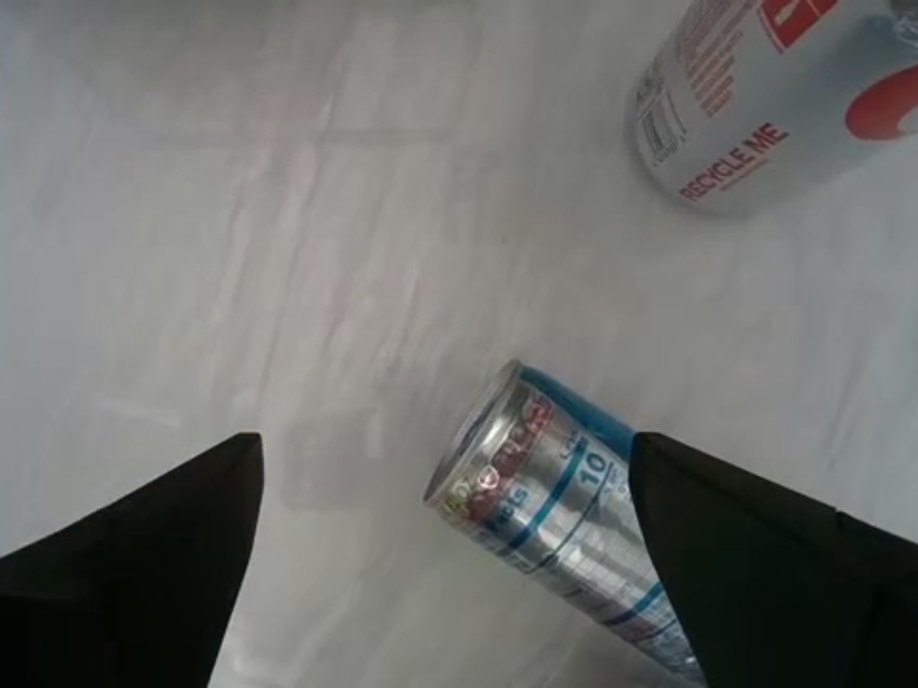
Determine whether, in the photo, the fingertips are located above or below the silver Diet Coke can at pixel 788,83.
The fingertips appear below the silver Diet Coke can at pixel 788,83 in the photo.

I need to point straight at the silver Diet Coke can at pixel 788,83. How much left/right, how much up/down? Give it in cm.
Move the gripper 8.2 cm right and 6.5 cm up.

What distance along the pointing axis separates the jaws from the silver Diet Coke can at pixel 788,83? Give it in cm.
The silver Diet Coke can at pixel 788,83: 5.6 cm.

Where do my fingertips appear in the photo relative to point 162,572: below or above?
In the photo, the fingertips are above point 162,572.

